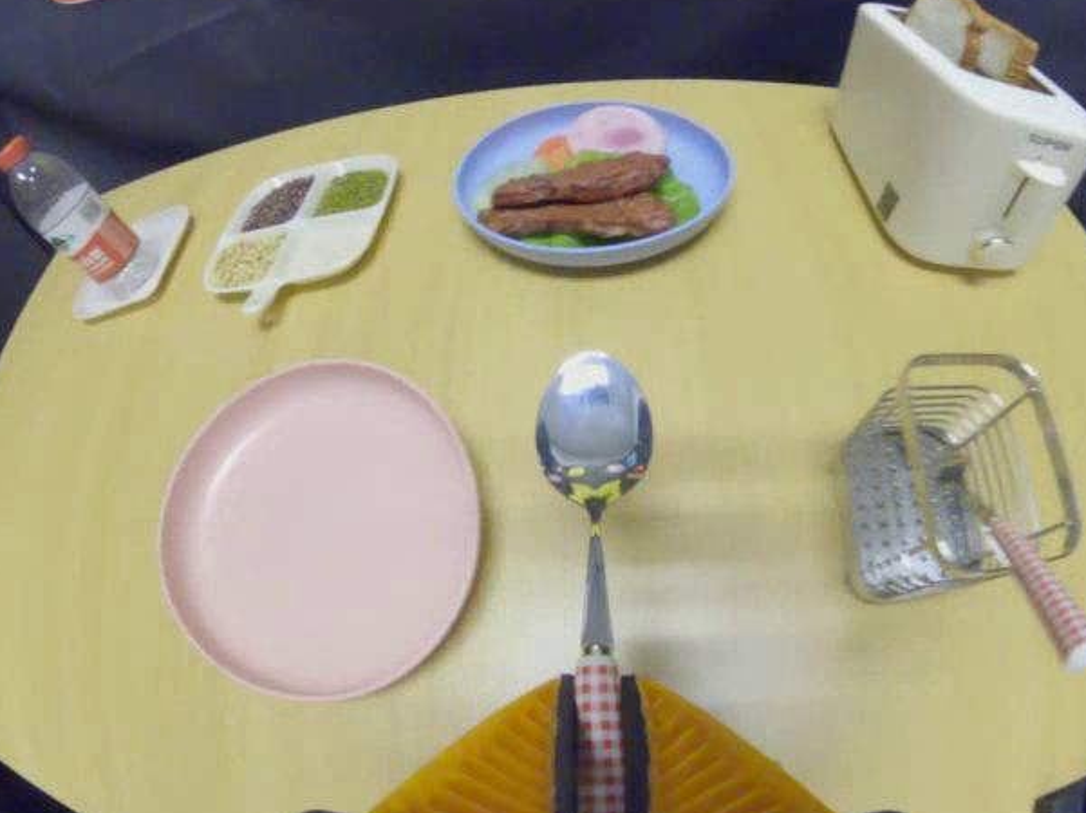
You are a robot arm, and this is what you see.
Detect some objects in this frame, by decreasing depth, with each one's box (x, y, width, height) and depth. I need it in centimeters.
- blue plate: [454, 101, 280, 166], 41.4 cm
- white divided dish: [202, 154, 197, 166], 38.9 cm
- pink plate: [159, 361, 322, 340], 29.8 cm

